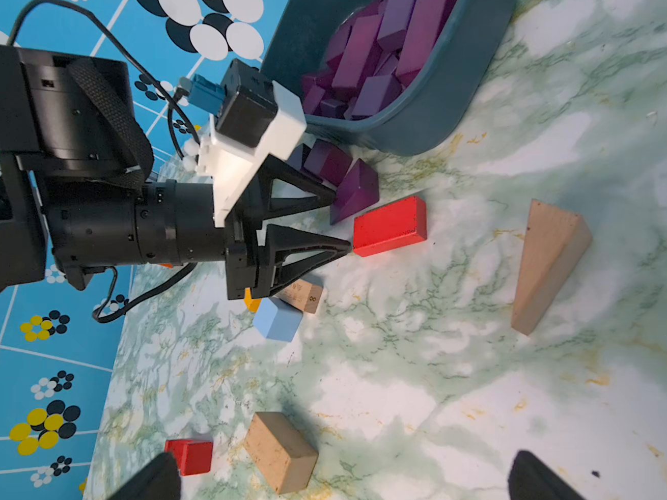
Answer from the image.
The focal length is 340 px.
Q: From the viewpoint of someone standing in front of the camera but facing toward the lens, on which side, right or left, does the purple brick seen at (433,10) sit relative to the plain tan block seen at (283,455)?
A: Left.
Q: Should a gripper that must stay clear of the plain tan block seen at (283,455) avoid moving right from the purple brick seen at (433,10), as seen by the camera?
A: No.
